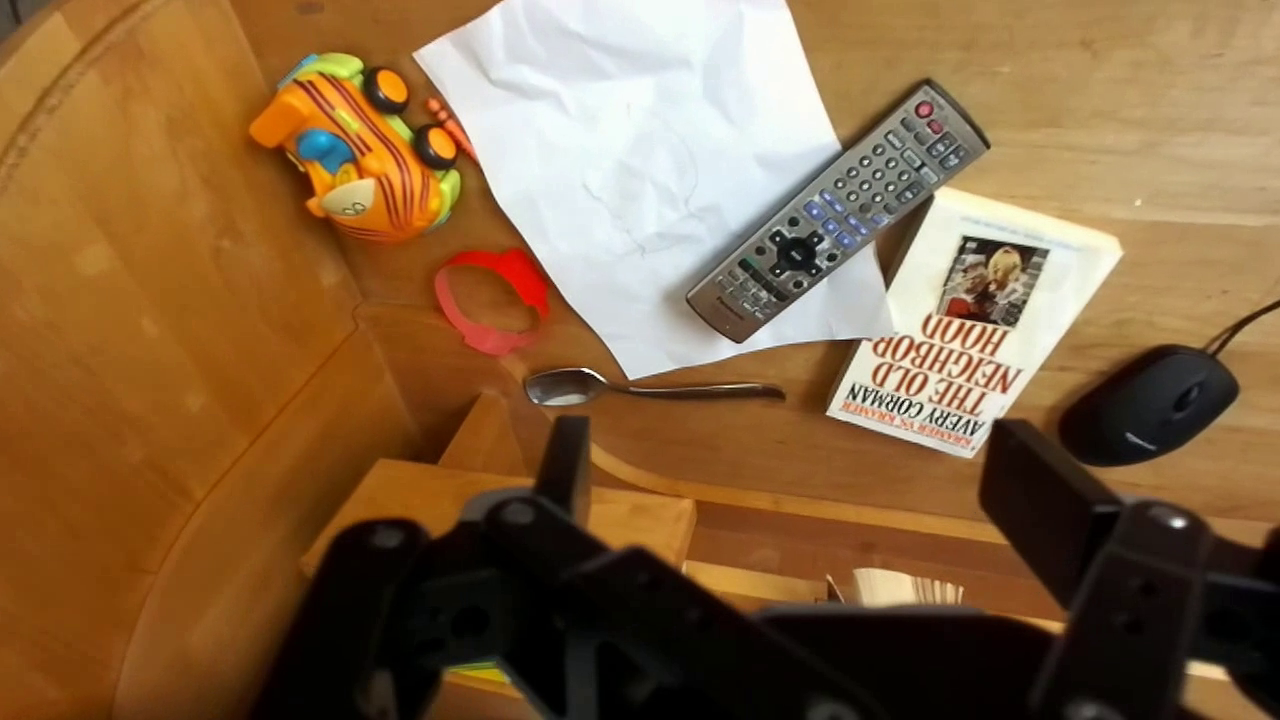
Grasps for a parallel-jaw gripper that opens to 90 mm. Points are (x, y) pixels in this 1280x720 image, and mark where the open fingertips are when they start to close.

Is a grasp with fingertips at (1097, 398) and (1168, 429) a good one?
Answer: No

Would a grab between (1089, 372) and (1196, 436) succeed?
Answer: Yes

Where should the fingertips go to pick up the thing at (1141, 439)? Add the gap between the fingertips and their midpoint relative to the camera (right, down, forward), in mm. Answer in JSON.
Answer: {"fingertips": [[1131, 343], [1245, 403]], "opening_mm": 82, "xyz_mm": [325, 6, 440]}

